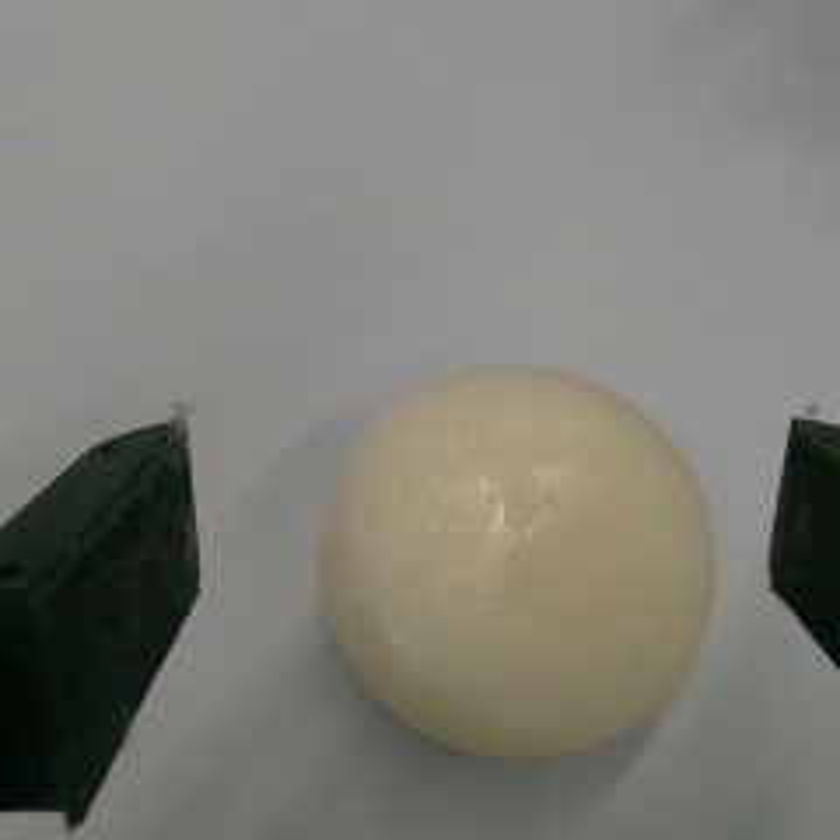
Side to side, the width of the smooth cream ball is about 6.4 centimetres.
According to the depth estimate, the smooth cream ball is 12.1 centimetres from the camera.
